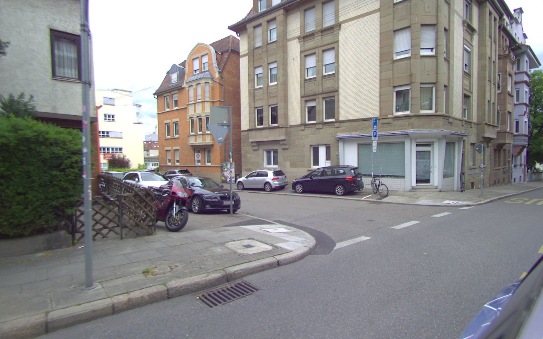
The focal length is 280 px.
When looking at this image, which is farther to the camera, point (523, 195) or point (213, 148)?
point (213, 148)

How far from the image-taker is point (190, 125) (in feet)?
96.0

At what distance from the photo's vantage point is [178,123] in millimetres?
31668

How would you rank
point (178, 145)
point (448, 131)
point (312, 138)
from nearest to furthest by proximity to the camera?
point (448, 131) < point (312, 138) < point (178, 145)

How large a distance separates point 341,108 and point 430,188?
23.8ft

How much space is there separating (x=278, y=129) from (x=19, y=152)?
1851 centimetres

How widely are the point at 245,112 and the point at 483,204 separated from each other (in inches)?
718

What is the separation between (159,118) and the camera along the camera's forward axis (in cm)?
3419

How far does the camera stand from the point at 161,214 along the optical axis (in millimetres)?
6830

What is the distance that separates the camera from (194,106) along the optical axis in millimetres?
28378

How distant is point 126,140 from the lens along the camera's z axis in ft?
220

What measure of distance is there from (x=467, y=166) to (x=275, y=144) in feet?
45.2

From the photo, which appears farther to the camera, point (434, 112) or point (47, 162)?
point (434, 112)

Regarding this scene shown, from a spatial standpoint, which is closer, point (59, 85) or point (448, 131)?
point (59, 85)

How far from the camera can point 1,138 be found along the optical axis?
417 centimetres

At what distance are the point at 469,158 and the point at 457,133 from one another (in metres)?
4.03

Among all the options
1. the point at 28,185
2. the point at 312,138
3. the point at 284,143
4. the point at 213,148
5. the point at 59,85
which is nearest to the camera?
the point at 28,185

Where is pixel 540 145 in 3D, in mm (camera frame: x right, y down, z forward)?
(40152, -2971, 41389)

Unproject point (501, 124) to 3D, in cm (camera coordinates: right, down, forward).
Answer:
(2213, -381, 2661)

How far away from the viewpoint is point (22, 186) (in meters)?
4.43

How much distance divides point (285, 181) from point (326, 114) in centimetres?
752

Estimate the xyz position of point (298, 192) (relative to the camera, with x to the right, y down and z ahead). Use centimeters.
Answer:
(194, 161, 1779)

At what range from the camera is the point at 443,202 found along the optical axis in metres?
12.9
